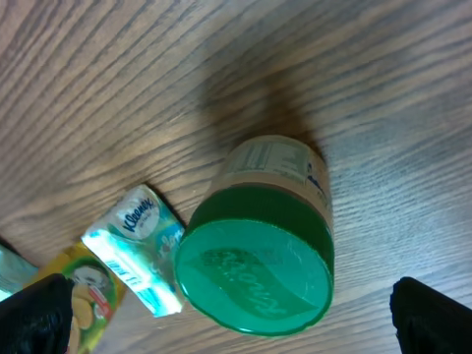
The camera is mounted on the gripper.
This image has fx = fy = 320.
Q1. Range to the round container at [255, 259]?
A1. 12.3 cm.

Q2. teleop check: sideways distance from claw to the round container?
A2. 0.6 cm right.

